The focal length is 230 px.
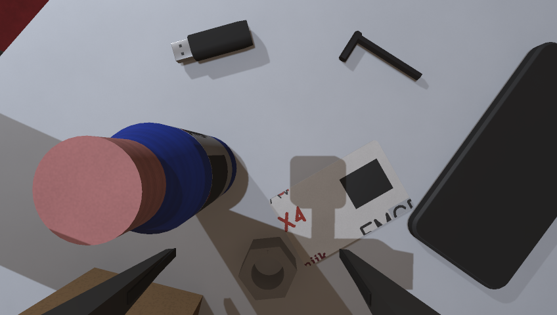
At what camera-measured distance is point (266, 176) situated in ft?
0.513

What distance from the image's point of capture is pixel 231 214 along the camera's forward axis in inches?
6.18

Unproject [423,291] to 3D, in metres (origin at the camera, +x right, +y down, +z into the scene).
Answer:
(0.101, 0.094, 0.157)

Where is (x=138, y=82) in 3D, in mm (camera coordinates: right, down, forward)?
(-97, -52, 156)

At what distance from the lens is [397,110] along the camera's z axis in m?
0.155

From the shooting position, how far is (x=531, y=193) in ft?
0.483

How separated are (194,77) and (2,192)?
15.6 cm

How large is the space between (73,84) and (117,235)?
15.4cm

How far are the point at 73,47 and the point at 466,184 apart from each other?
280 millimetres

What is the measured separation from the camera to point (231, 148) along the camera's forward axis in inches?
6.15

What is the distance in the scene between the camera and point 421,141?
155mm

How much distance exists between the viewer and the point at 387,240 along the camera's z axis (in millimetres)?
157

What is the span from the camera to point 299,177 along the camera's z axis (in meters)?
0.156

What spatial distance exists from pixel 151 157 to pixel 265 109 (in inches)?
3.78
